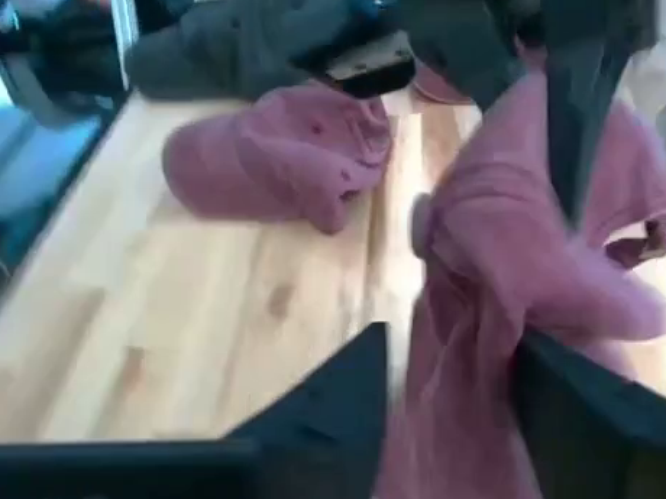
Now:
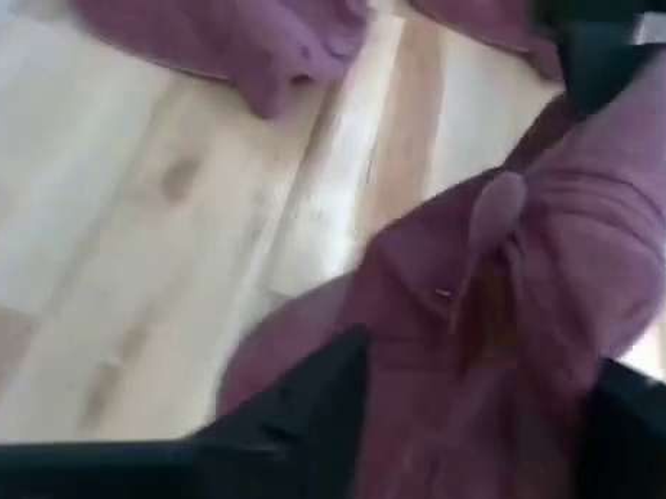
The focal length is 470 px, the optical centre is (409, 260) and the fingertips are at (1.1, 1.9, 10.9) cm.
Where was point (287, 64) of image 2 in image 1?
[333, 188]
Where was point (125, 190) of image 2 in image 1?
[246, 323]
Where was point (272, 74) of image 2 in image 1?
[326, 200]
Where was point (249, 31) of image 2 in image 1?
[301, 177]
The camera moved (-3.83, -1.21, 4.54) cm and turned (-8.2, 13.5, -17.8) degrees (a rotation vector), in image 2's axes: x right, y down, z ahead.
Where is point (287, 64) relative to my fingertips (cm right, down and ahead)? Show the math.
Same point in image 1: (333, 188)
Lens distortion: small
Without the rotation = (333, 188) rotated by (8.2, -13.5, 17.8) degrees = (249, 70)
Shift in x = 249 - 287 = -38 px
Pixels from centre = 249 - 409 = -160 px
Depth = (focal length × move right - pixels from centre × move ahead) / shift = (470 × (-3.83) - (-160) × 4.54) / (-38) = (-1800.1 - (-726.4)) / (-38) = -1073.7 / (-38) = 28.3 cm
Right of the camera ≈ -7.4 cm
Down from the camera ≈ -11.9 cm
From the fingertips = (right, down, depth) - fingertips = (-7.4, -11.9, 28.3) - (1.1, 1.9, 10.9) = (-8.5, -13.8, 17.4) cm
Is that point where the fingertips would close? no
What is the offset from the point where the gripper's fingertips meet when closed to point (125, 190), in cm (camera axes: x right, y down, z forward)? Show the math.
Same point in image 1: (246, 323)
Lens distortion: small, but the shift is too small to rely on once the turn is undone
Depth by eye ≈ 28.0 cm
Right of the camera ≈ -17.2 cm
Down from the camera ≈ -4.2 cm
From the fingertips = (right, down, depth) - fingertips = (-17.2, -4.2, 28.0) - (1.1, 1.9, 10.9) = (-18.3, -6.1, 17.1) cm
Is that point where the fingertips would close? no
